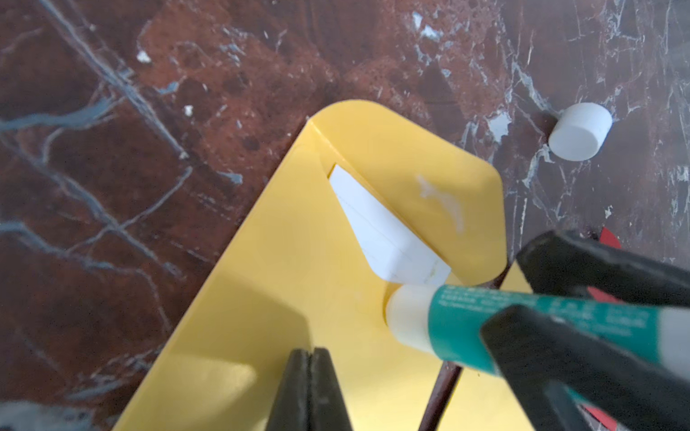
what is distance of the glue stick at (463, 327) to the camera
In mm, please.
97 millimeters
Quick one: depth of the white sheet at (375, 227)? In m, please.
0.116 meters
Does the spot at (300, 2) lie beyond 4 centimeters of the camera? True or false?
True
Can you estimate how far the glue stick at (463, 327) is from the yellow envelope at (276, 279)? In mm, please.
57 millimeters
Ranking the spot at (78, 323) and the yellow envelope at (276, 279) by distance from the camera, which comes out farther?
The yellow envelope at (276, 279)
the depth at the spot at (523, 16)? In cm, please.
17.7 centimeters
